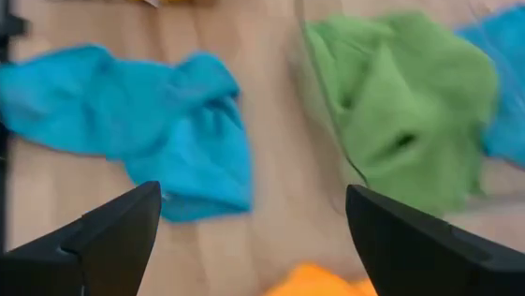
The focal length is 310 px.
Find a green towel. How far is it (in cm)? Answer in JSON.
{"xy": [407, 77], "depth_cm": 27.7}
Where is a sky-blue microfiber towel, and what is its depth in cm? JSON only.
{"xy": [147, 112], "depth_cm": 30.5}
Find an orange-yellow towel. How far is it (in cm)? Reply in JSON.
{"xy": [313, 288], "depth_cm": 25.6}
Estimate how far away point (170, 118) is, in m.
0.29
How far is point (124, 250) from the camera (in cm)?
7.6
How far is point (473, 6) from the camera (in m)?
0.39
